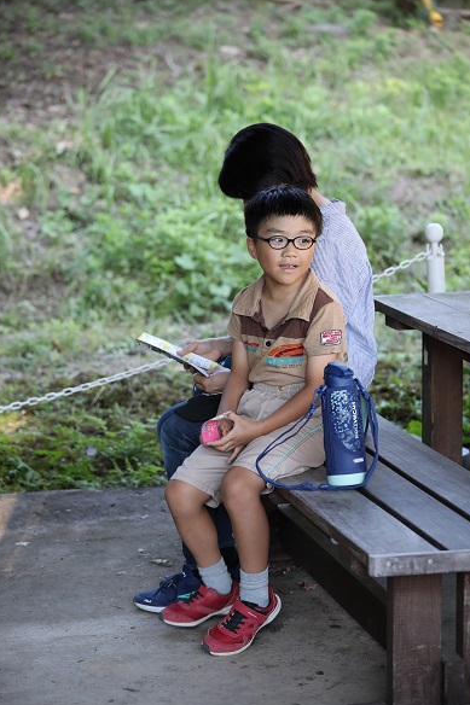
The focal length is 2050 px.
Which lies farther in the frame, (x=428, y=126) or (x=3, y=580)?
(x=428, y=126)

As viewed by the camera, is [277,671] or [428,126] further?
[428,126]

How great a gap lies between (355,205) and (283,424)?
8.67 metres

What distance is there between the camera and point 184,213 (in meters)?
14.3

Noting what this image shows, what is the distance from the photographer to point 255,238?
6.00m

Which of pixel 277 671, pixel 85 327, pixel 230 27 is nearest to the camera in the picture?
pixel 277 671

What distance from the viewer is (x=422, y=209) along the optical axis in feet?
49.2

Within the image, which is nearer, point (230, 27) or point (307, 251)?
point (307, 251)

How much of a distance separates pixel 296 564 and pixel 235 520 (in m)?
1.46

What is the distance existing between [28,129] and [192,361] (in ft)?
33.0

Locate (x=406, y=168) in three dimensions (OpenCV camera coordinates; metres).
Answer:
(1.32, -1.41, 15.73)

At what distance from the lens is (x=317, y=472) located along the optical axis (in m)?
5.82

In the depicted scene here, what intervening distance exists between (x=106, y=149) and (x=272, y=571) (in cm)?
949

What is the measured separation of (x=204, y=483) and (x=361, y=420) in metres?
0.68

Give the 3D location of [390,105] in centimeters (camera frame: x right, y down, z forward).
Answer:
(132, -209, 1735)

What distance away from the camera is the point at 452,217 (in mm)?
14906

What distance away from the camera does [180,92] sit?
56.1 ft

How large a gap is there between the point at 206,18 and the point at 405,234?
5.96 meters

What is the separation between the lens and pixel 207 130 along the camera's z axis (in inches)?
633

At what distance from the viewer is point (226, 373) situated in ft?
21.5

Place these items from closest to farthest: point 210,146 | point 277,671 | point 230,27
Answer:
point 277,671 → point 210,146 → point 230,27

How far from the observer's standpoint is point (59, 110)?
1694 centimetres

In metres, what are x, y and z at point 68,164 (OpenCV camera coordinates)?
(-1.28, -1.45, 15.76)
